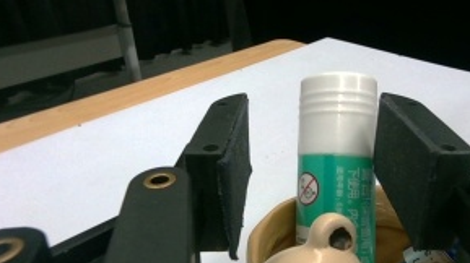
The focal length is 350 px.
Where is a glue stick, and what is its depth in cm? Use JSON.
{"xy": [337, 93], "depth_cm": 11.0}
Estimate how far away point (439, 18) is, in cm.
86.4
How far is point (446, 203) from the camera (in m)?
0.077
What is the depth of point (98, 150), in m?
0.286
